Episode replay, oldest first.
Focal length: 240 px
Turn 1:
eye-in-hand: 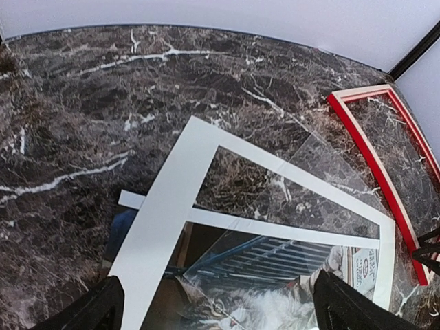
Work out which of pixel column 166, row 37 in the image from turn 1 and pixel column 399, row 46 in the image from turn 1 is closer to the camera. pixel column 166, row 37 in the image from turn 1
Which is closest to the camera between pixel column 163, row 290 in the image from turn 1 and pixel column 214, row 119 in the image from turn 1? pixel column 163, row 290 in the image from turn 1
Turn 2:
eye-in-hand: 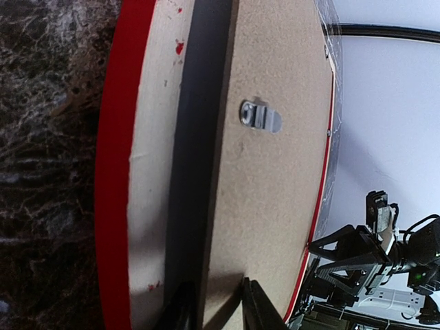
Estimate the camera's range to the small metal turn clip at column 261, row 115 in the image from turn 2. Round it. 4 inches
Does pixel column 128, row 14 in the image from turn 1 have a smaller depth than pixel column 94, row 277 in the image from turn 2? no
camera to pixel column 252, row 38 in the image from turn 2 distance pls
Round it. 3 inches
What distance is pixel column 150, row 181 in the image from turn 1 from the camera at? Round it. 10 inches
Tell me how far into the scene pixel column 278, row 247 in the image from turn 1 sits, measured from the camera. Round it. 10 inches
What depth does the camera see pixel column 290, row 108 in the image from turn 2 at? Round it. 5 inches
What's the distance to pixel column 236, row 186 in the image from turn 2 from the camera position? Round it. 4 inches
